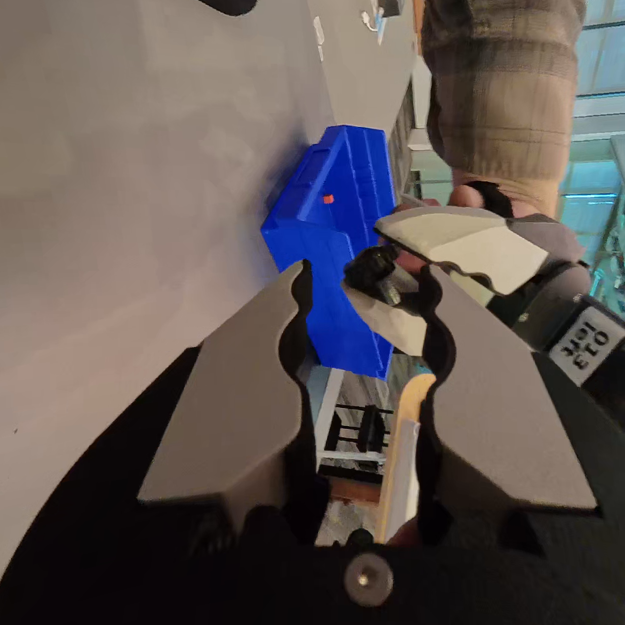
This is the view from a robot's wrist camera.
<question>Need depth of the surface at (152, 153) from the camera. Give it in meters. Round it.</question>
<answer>0.30</answer>
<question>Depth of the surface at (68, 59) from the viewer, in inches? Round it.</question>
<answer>10</answer>
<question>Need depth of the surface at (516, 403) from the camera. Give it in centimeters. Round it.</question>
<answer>7</answer>
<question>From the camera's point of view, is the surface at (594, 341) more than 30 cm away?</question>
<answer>No</answer>
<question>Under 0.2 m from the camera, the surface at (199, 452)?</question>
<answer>Yes</answer>
